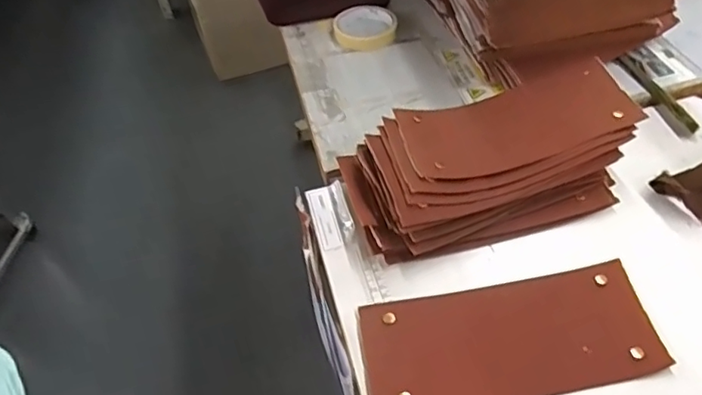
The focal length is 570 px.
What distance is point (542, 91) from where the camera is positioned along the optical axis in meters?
0.610

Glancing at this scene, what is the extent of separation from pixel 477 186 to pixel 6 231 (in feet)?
4.200

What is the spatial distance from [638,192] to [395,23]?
405 mm

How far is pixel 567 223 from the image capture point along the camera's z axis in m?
0.571

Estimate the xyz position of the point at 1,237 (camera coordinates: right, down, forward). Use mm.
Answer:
(-804, 91, 1426)

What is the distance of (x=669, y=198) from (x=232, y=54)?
1.396 metres

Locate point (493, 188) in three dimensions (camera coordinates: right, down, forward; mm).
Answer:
(143, -9, 565)

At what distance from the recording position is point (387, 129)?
59.5 cm

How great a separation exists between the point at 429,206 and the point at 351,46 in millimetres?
323

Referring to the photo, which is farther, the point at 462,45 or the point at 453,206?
the point at 462,45

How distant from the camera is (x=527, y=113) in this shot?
0.597 m

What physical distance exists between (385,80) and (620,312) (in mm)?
400

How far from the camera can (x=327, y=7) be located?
815 mm

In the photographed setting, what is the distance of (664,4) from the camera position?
0.661 meters

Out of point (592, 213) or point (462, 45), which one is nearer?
point (592, 213)

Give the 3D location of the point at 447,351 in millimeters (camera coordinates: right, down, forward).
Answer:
(85, 134, 501)

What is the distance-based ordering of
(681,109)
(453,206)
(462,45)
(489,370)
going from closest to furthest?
1. (489,370)
2. (453,206)
3. (681,109)
4. (462,45)

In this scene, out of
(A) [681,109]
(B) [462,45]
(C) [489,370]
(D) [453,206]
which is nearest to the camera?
(C) [489,370]

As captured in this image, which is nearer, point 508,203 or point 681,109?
point 508,203

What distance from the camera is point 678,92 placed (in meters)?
0.679

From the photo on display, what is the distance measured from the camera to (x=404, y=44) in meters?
0.786

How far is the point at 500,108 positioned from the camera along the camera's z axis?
0.611m

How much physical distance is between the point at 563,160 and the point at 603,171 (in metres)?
0.045
